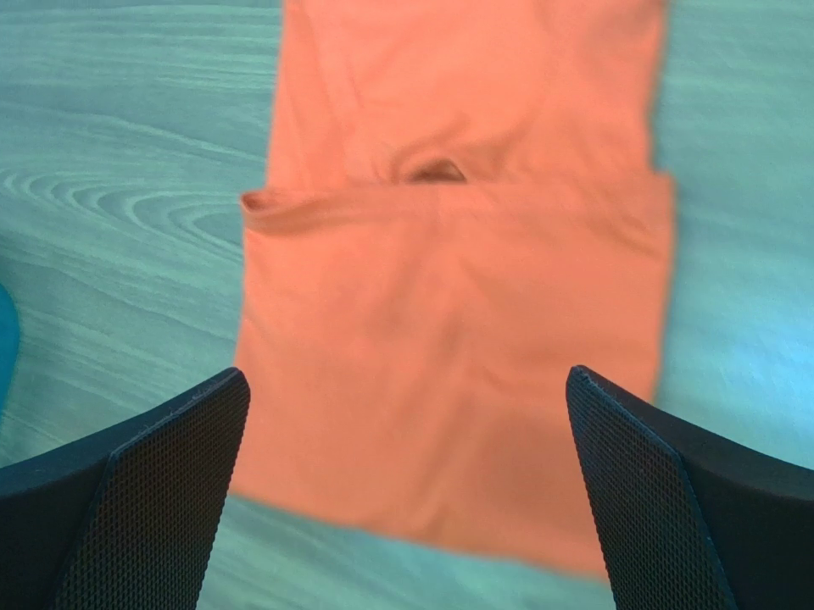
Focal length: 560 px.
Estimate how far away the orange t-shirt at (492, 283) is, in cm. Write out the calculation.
Real span ~ 22.4 cm
Endpoints: (245, 273), (667, 291)
Span in the image = sqrt((667 - 245)**2 + (291 - 273)**2) = 422 px
Distance = focal length * real span / span in the image = 560 * 22.4 / 422 = 29.7 cm
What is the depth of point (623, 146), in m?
0.253
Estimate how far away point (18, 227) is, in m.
0.421
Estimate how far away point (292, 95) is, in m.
0.334
